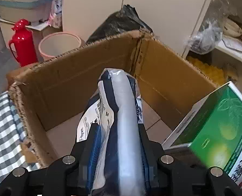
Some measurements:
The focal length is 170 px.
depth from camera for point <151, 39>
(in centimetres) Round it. 26 cm
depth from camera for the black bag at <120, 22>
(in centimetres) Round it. 64 cm
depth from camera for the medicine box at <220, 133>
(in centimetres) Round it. 12 cm
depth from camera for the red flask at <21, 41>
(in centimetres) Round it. 74 cm
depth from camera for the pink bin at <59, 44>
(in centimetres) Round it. 87 cm
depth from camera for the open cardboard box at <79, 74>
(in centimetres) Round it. 24 cm
